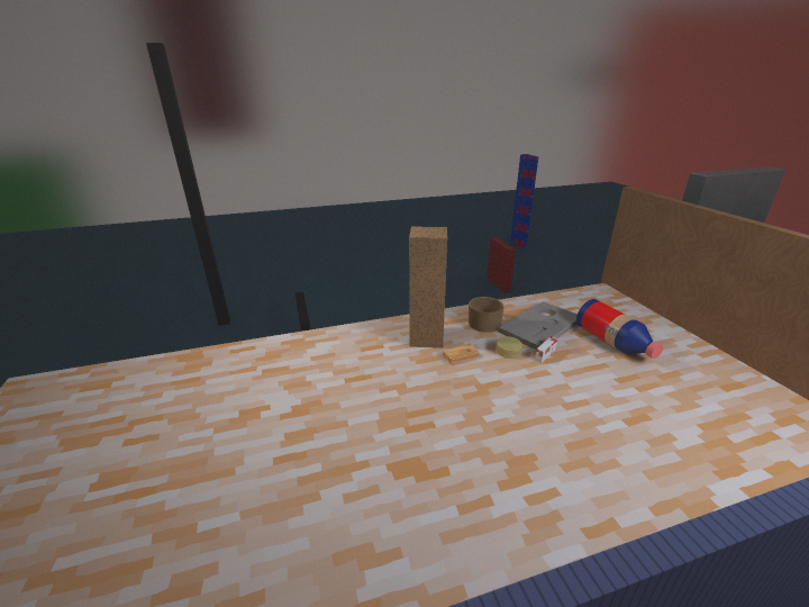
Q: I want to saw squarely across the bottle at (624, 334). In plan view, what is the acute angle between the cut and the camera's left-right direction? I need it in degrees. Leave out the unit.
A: 25
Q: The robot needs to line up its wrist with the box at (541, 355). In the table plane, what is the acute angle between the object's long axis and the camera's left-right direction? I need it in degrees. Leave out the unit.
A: 47
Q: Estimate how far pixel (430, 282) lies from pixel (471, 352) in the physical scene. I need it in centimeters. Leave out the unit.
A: 16.2
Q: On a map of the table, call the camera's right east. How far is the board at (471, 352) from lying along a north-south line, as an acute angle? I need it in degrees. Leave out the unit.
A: 66
